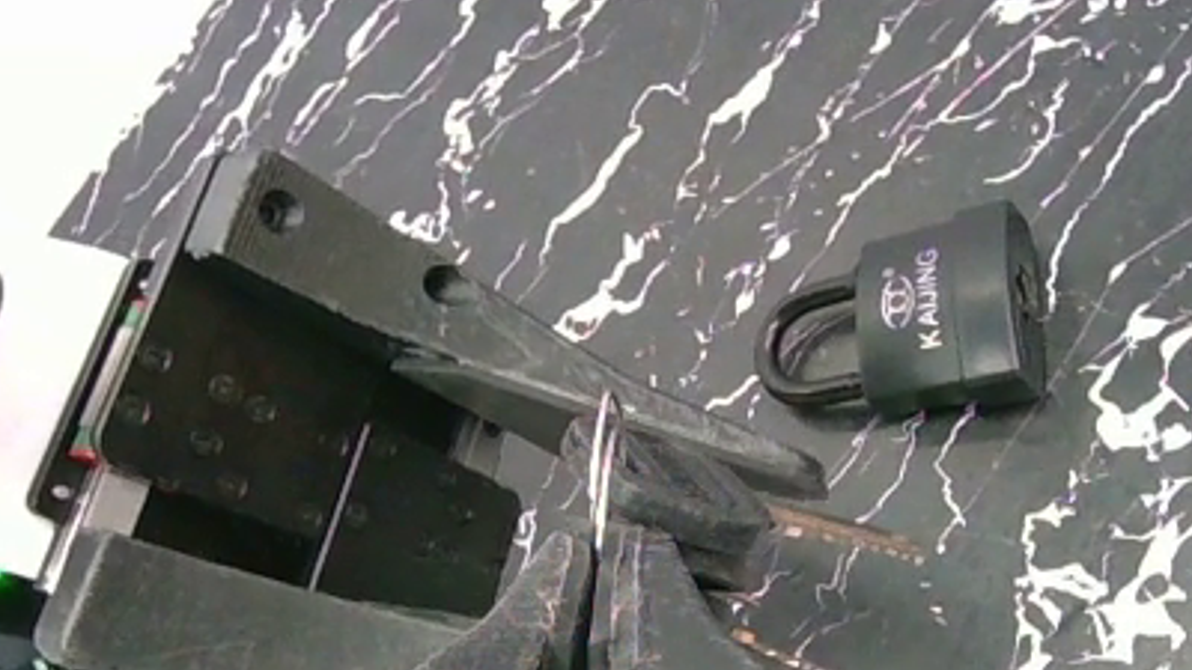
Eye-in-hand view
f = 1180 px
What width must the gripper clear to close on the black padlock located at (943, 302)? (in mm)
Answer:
I'd put it at 54 millimetres.
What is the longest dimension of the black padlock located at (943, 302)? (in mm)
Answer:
My estimate is 86 millimetres.
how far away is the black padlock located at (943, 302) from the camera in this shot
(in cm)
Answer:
That's 33.0 centimetres.
